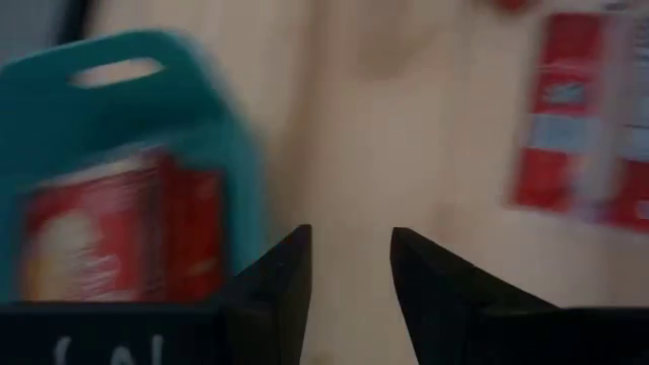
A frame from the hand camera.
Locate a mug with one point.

Not found

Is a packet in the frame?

Yes

